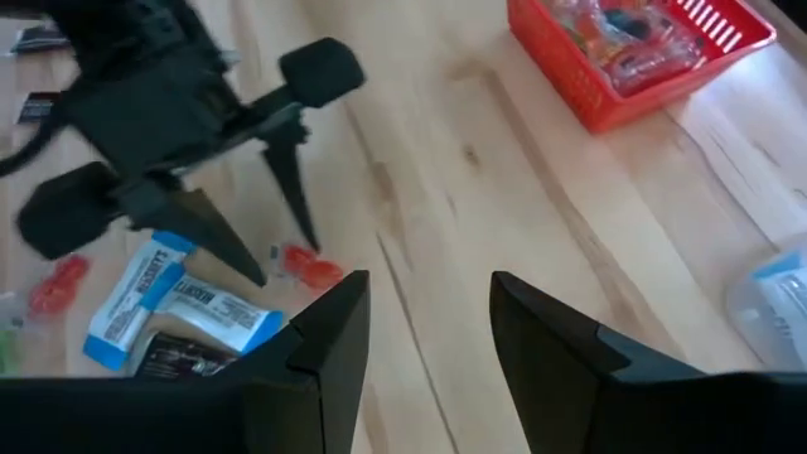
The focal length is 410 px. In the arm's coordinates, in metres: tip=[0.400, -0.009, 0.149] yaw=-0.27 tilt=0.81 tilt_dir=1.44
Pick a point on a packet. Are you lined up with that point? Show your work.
Packet: at (183, 296)
Spot straight below the gripper: (455, 361)
Error right in the picture ≈ -0.169 m
Error up in the picture ≈ 0.037 m
Picture right, in the arm's axes = (cos(yaw), sin(yaw)) = (cos(-0.27), sin(-0.27)) = (0.964, -0.267)
Picture up, in the arm's axes = (-sin(yaw), cos(yaw)) = (0.267, 0.964)
Move = error right × picture right + error up × picture up = -0.169 × (0.964, -0.267) + 0.037 × (0.267, 0.964) = (-0.153, 0.081) m
Goal = tip + move = (0.400, -0.009) + (-0.153, 0.081) = (0.247, 0.072) m
Length of the move = √((-0.153)² + 0.081²) = 0.173 m
Lined up (within 0.02 m)? 0.173 ≥ 0.02, so no
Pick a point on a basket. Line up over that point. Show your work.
Basket: at (724, 20)
Spot straight below the gripper: (455, 361)
Error right in the picture ≈ 0.186 m
Error up in the picture ≈ 0.205 m
Picture right, in the arm's axes = (cos(yaw), sin(yaw)) = (cos(-0.27), sin(-0.27)) = (0.964, -0.267)
Picture up, in the arm's axes = (-sin(yaw), cos(yaw)) = (0.267, 0.964)
Move = error right × picture right + error up × picture up = 0.186 × (0.964, -0.267) + 0.205 × (0.267, 0.964) = (0.234, 0.148) m
Goal = tip + move = (0.400, -0.009) + (0.234, 0.148) = (0.634, 0.139) m
Length of the move = √(0.234² + 0.148²) = 0.277 m
Lined up before the move (within 0.02 m)? 0.277 ≥ 0.02, so no
